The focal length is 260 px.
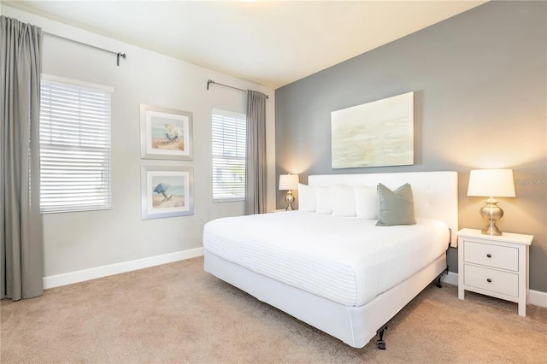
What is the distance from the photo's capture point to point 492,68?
8.32 ft

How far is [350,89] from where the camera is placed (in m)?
3.71

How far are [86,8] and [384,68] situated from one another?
338 cm

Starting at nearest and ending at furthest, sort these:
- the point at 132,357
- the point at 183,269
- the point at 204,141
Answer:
the point at 132,357
the point at 183,269
the point at 204,141

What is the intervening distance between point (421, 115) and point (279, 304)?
8.56 feet

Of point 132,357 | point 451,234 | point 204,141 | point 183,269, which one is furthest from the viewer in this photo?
point 204,141

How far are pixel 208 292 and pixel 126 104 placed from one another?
2480 mm

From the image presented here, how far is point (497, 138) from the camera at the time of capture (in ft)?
8.27

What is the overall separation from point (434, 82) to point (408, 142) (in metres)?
0.69

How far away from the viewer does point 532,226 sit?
2.35 metres

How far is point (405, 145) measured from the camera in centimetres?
311

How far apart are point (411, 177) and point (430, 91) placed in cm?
99

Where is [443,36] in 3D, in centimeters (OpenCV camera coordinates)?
(185, -159, 284)

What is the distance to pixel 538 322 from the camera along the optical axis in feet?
6.58

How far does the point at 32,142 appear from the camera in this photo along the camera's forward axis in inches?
101

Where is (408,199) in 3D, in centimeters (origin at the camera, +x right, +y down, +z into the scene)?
(130, 17, 252)

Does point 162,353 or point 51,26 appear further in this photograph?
point 51,26

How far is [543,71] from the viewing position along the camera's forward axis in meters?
2.29

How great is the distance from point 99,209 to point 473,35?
4.48 meters

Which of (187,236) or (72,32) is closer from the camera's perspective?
(72,32)

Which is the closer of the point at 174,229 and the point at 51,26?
the point at 51,26

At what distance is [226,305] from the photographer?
233 centimetres

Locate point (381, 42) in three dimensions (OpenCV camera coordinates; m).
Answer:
(1.36, -1.76, 3.28)
